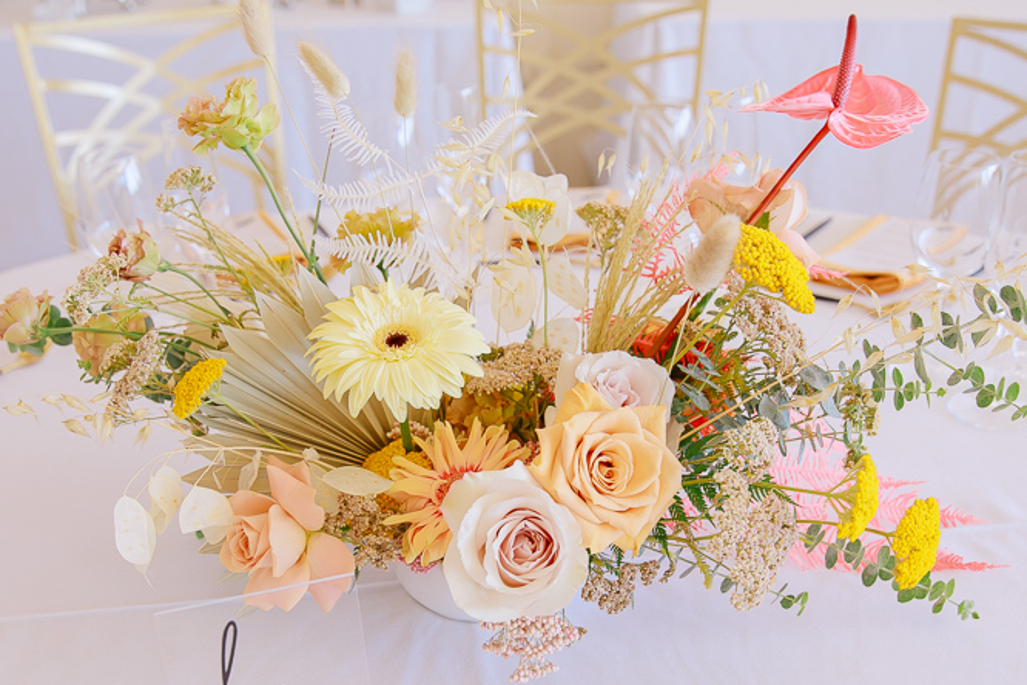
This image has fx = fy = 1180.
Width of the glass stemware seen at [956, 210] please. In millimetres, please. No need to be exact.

75 mm.

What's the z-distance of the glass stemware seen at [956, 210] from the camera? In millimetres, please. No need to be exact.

1120 mm.

